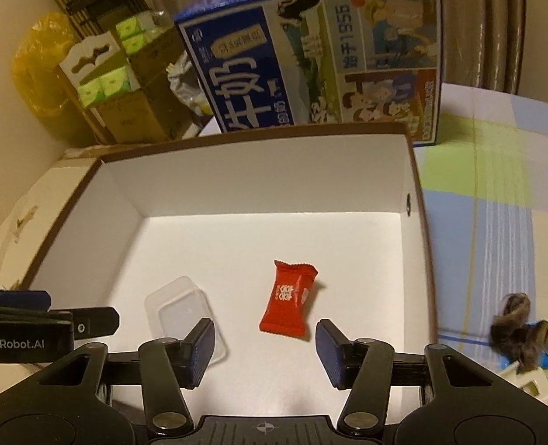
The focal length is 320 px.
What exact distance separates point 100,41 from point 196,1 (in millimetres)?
532

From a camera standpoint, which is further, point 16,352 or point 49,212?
point 49,212

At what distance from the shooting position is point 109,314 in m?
0.179

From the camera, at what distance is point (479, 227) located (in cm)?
30.2

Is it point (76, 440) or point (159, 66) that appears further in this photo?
point (159, 66)

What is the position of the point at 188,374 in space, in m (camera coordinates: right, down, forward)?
(-0.026, 0.047, 0.090)

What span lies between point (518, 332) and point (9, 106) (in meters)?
1.752

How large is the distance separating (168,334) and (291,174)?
0.204m

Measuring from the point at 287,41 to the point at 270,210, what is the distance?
7.47 inches

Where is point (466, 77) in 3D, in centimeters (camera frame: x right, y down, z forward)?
(83.9, -65.0, 114.6)

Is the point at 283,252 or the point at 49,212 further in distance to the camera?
the point at 49,212

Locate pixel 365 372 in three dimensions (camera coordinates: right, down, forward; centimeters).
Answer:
(2.4, 3.8, 7.4)

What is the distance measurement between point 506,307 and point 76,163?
5.073 ft

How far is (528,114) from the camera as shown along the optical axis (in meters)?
0.399

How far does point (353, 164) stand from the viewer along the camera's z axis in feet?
0.979

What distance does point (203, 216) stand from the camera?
15.82 inches

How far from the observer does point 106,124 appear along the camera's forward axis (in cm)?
112.8

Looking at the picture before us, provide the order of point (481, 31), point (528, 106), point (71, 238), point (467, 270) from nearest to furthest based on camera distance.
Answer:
point (467, 270)
point (71, 238)
point (528, 106)
point (481, 31)

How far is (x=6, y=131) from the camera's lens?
3.555 ft

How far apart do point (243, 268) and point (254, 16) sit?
262 millimetres

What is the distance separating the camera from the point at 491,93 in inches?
17.83

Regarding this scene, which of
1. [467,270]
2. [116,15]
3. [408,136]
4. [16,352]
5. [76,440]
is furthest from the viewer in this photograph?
[116,15]

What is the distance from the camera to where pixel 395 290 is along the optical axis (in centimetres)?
28.2
